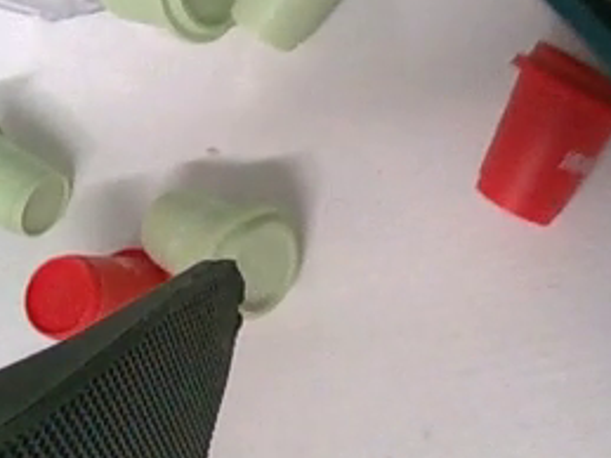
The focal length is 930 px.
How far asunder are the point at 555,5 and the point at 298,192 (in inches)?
4.71

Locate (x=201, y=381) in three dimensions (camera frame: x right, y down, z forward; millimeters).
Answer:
(-14, 21, 137)

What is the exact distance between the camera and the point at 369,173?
285 millimetres

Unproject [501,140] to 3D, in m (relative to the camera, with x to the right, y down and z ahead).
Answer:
(0.052, -0.024, 0.242)

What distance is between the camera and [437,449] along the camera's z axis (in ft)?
0.870

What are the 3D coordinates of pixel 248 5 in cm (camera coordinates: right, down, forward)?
(-1.7, -6.8, 28.5)

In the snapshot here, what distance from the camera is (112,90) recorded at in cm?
33.6

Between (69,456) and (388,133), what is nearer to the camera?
(69,456)

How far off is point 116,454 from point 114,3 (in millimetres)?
234

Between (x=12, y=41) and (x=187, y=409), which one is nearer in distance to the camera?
(x=187, y=409)

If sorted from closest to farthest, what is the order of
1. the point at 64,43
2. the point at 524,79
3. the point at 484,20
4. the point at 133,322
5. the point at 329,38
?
the point at 133,322 < the point at 524,79 < the point at 484,20 < the point at 329,38 < the point at 64,43

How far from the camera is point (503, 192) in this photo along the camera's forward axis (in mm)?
243

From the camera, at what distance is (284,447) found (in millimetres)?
289

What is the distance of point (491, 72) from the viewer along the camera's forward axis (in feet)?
0.881

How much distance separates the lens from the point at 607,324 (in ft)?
0.803

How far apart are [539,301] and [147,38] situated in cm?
16.6

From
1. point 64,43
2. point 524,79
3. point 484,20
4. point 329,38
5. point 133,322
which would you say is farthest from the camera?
point 64,43

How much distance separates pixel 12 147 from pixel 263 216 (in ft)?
0.346

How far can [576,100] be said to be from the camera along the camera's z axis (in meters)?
0.227

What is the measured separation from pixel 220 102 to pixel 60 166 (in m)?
0.068

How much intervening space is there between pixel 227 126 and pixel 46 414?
0.742 ft

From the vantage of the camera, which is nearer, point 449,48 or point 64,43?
point 449,48

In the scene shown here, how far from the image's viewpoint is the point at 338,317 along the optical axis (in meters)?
0.284
